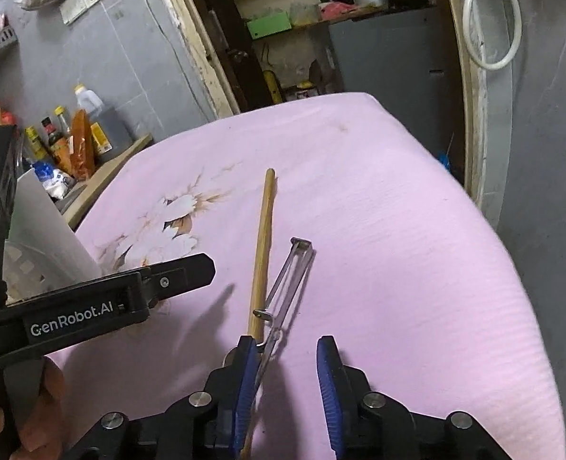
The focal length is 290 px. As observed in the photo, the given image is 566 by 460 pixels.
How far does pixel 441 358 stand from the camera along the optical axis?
0.102 meters

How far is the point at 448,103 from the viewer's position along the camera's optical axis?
0.994m

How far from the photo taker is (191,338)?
0.157m

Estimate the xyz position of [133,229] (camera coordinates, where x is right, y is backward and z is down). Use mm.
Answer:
(-165, -294, -4)

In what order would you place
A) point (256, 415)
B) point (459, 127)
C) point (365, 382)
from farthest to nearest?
point (459, 127), point (256, 415), point (365, 382)

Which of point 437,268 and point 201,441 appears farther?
point 437,268

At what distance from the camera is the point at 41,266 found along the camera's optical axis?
0.517 feet

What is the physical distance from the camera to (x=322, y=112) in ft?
1.233

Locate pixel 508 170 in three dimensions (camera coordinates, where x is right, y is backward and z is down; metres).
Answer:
(0.736, -0.739, -0.224)

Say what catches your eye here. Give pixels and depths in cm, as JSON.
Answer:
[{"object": "chopstick", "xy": [263, 242], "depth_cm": 19.5}]

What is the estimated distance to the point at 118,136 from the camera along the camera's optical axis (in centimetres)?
68.9

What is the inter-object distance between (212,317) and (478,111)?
88.5 cm

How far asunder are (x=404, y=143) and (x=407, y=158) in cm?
3.3

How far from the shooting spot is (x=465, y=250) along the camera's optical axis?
139mm

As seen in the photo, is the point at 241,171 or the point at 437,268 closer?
the point at 437,268

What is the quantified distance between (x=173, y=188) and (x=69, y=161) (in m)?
0.696

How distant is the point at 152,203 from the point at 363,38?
3.157 ft

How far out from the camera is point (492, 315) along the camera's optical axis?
0.107 metres
